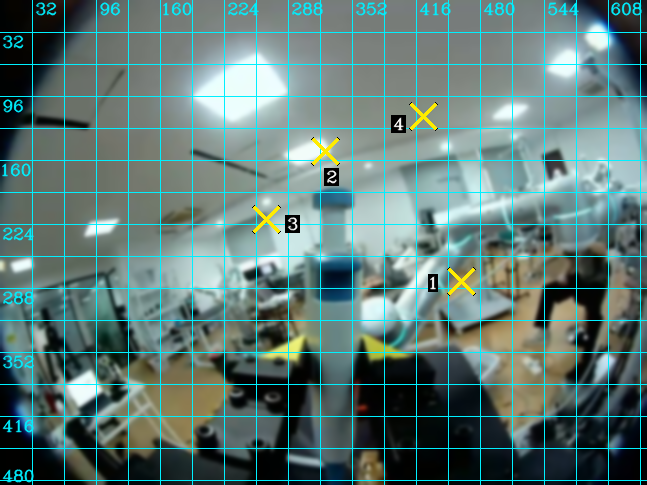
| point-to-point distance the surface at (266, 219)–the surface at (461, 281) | 4.88 m |
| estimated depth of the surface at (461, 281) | 3.17 m |
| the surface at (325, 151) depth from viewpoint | 3.22 m |
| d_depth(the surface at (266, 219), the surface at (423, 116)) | 3.22 m |
